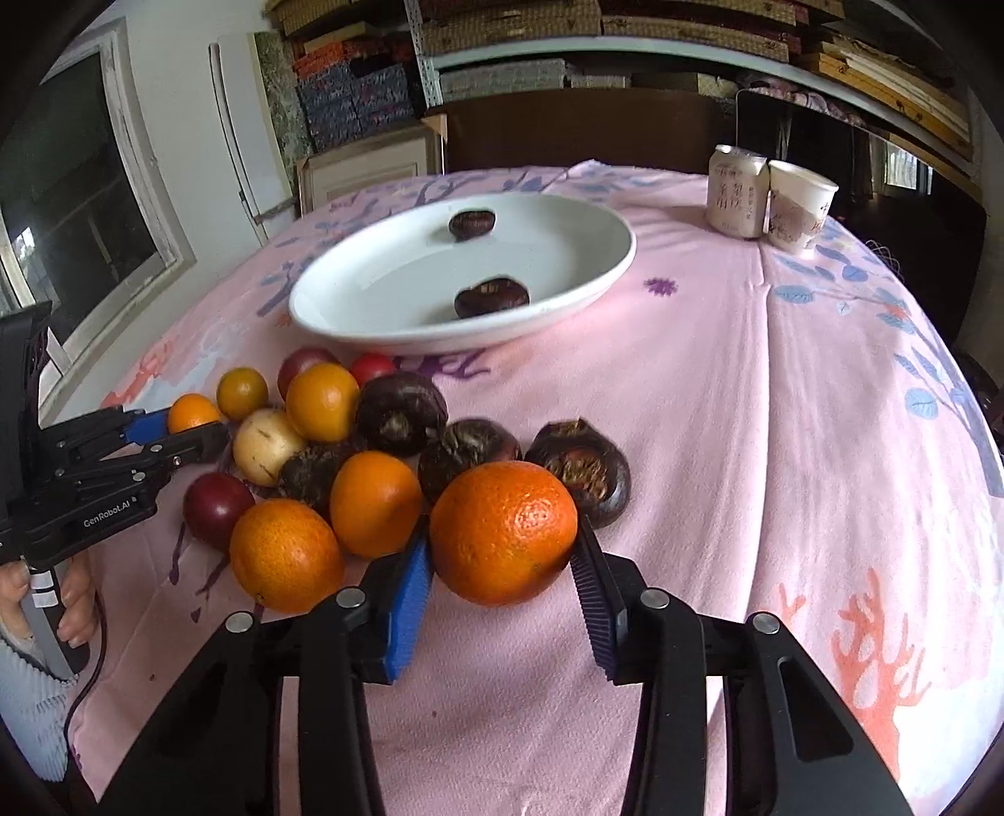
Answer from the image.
the large orange at (503, 525) grasp width - 42mm
line length the large orange at (503, 525) to the white oval plate at (381, 290) - 245mm
distance camera to the white oval plate - 280mm
